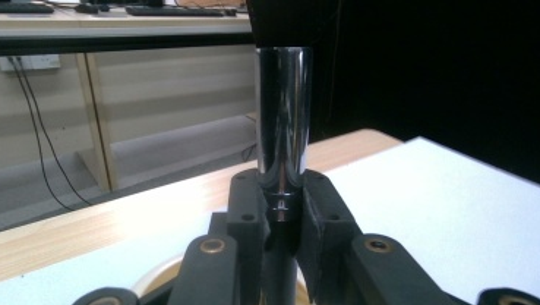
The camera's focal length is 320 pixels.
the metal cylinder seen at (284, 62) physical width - 1.3 centimeters
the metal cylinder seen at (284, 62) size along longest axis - 4.6 centimeters
